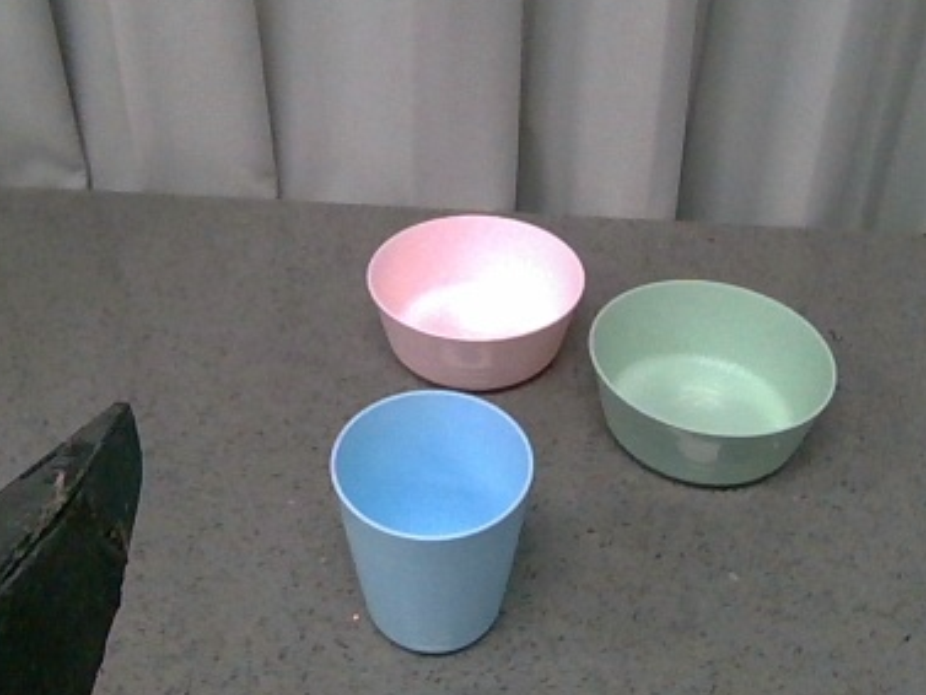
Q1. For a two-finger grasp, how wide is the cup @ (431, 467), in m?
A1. 0.063 meters

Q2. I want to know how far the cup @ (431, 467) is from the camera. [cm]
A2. 41.4 centimeters

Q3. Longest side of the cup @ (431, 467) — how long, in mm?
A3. 101 millimeters

